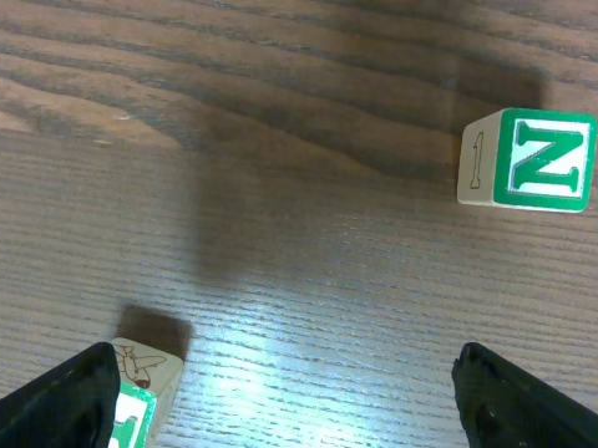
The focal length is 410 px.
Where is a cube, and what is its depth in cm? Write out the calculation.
Location: (527, 148)
Endpoints: (523, 209), (532, 109)
Apparent size = sqrt((532 - 523)**2 + (209 - 109)**2) = 100 px
True size ~ 3.0 cm
Distance = focal length * true size / apparent size = 410 * 3.0 / 100 = 12.3 cm
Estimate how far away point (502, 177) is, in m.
0.12
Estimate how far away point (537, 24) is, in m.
0.15
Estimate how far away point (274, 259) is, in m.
0.16
